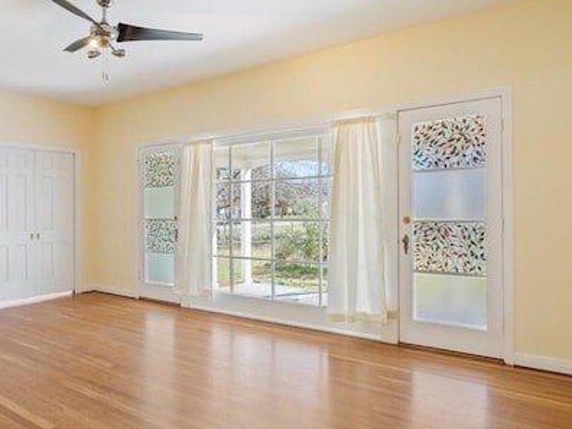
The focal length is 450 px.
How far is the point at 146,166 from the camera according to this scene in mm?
6147

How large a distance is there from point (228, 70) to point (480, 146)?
2.77 meters

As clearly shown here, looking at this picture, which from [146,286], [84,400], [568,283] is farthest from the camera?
[146,286]

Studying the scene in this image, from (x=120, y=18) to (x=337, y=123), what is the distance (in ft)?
7.01

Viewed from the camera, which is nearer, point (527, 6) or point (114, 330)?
point (527, 6)

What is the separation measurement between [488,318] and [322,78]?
2.63 m

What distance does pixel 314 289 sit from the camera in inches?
184

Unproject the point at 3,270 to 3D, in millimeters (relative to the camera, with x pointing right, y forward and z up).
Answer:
(-3694, 5647, -735)

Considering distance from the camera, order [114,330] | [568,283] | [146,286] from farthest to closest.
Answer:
[146,286] → [114,330] → [568,283]

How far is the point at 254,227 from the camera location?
200 inches

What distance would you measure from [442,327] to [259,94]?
297 centimetres

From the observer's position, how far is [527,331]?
3.59 m

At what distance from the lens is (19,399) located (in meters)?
2.79

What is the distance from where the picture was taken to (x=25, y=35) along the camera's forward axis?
12.5 feet

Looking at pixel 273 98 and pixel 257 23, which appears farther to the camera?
pixel 273 98

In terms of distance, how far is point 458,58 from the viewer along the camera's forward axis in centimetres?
382

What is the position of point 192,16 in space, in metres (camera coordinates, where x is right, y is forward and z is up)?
(-0.77, 3.59, 1.62)

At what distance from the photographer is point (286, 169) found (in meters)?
4.85

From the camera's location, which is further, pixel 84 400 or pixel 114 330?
pixel 114 330

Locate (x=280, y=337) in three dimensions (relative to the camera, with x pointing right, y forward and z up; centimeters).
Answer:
(-6, 436, -117)

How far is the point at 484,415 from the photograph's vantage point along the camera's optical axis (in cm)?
276

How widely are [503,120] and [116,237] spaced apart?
515 cm

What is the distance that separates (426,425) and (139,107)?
525 cm
